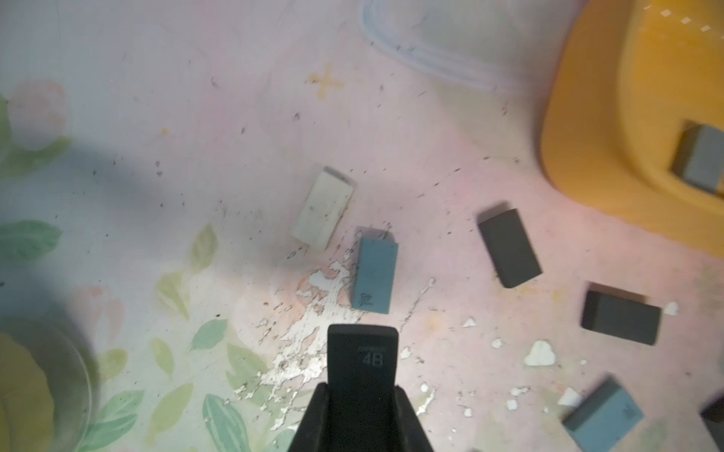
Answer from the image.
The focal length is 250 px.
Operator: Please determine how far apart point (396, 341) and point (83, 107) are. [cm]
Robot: 24.0
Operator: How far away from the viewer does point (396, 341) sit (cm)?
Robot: 8.4
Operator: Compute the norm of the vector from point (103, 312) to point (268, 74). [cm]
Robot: 18.2
